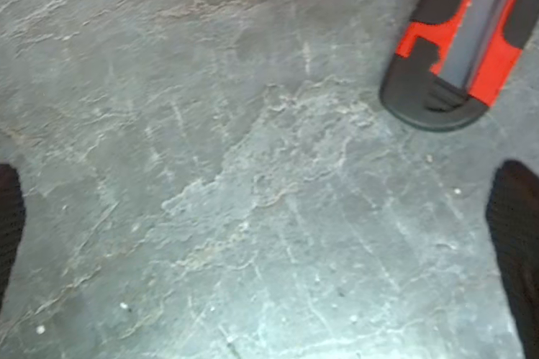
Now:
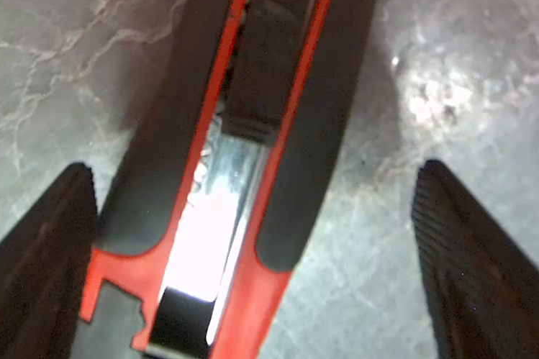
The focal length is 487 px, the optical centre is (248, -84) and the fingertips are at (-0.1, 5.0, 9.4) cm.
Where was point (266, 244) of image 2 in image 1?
[510, 29]
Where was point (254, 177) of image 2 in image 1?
[499, 3]
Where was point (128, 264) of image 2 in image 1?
[432, 27]
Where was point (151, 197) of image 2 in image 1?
out of view
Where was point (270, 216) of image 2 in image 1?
[511, 19]
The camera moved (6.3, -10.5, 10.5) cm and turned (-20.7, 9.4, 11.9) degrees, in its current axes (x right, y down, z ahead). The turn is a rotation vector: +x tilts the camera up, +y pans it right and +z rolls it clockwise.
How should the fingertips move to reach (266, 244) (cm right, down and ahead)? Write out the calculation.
Same point in image 1: (510, 29)
Lens distortion: small
Without the rotation = (510, 29) rotated by (20.7, -9.4, -11.9) degrees = (413, -195)
Disparity in y = -195 − 244 = -439 px
Pixels from centre = -195 − (-84) = -111 px
Depth = (focal length × move down − pixels from centre × move ahead) ÷ disparity = (487 × (-10.5) − (-111) × 10.5) ÷ (-439) = (-5113.5 − (-1165.5)) ÷ (-439) = -3948 ÷ (-439) = 9.0 cm
Right of the camera ≈ 0.3 cm
Down from the camera ≈ 5.7 cm
From the fingertips = (right, down, depth) − fingertips = (0.3, 5.7, 9.0) − (-0.1, 5.0, 9.4) = (0.4, 0.7, -0.4) cm
Would closing now pinch that exact spot? yes
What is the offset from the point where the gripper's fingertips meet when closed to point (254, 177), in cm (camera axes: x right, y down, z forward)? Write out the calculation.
Same point in image 1: (499, 3)
Lens distortion: small
Without the rotation = (499, 3) rotated by (20.7, -9.4, -11.9) degrees = (402, -217)
Disparity in y = -217 − 177 = -394 px
Pixels from centre = -217 − (-84) = -133 px
Depth = (focal length × move down − pixels from centre × move ahead) ÷ disparity = (487 × (-10.5) − (-133) × 10.5) ÷ (-394) = (-5113.5 − (-1396.5)) ÷ (-394) = -3717 ÷ (-394) = 9.4 cm
Right of the camera ≈ 0.1 cm
Down from the camera ≈ 4.7 cm
From the fingertips = (right, down, depth) − fingertips = (0.1, 4.7, 9.4) − (-0.1, 5.0, 9.4) = (0.2, -0.3, 0.0) cm
Would closing now pinch that exact spot? yes
